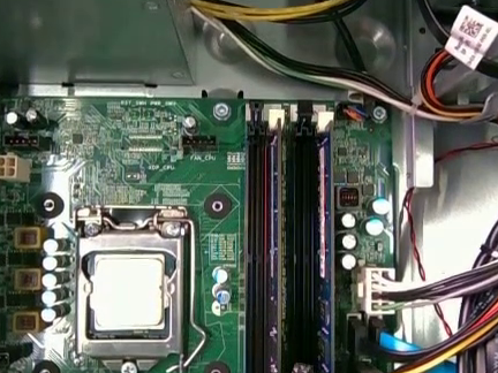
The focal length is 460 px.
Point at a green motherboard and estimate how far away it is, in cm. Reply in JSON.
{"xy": [122, 154], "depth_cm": 20.7}
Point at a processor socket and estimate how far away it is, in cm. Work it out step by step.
Pixel: (127, 292)
Edge pixels: (133, 207), (135, 359)
Size in pixels = √((135 − 133)² + (359 − 207)²) = 152 px
Physical size ≈ 6.7 cm
Depth = focal length × physical size / size in pixels = 460 × 6.7 / 152 = 20.3 cm
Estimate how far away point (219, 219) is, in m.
0.207
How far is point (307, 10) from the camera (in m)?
0.186
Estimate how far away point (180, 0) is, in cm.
16.9
